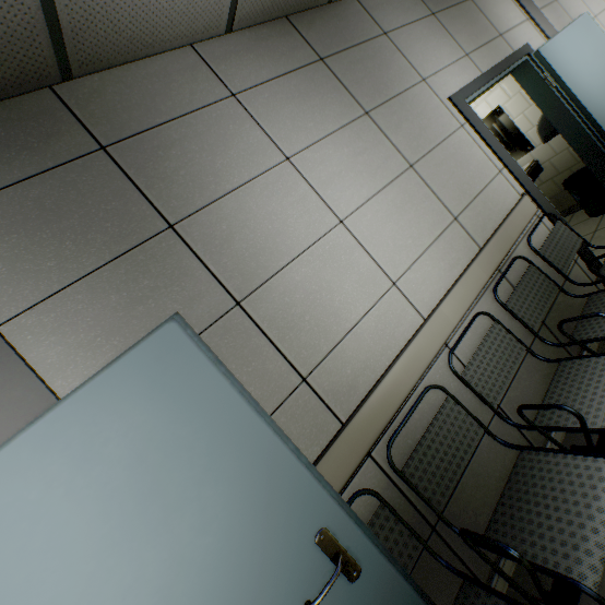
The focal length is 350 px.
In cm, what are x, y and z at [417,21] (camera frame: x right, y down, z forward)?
(103, -250, 298)

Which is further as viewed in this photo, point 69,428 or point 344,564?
point 344,564

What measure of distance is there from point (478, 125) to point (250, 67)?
6.38 feet

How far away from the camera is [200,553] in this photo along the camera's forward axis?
122cm

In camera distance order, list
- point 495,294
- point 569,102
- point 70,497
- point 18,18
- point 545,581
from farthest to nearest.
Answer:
point 569,102 → point 495,294 → point 545,581 → point 18,18 → point 70,497

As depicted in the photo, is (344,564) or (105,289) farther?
(105,289)

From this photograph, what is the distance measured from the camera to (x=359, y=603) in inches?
52.9

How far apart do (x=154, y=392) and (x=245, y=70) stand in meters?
1.94

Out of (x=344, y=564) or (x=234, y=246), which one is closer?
(x=344, y=564)

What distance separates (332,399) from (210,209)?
3.72 ft

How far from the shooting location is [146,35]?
68.2 inches

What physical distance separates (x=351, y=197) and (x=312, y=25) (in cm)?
140

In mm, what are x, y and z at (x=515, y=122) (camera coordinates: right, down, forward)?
(3009, -2534, 4755)

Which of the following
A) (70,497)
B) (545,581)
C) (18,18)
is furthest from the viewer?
(545,581)

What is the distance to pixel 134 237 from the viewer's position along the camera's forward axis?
1.59 metres

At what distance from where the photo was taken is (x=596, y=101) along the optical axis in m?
3.65

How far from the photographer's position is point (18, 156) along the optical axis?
4.93 feet

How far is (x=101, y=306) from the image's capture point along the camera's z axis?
147cm

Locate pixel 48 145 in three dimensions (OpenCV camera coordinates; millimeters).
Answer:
(-1135, -704, 1559)

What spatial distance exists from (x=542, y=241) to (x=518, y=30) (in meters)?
2.73

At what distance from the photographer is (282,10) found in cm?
226

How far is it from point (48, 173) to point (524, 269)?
118 inches

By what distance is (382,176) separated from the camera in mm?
2288
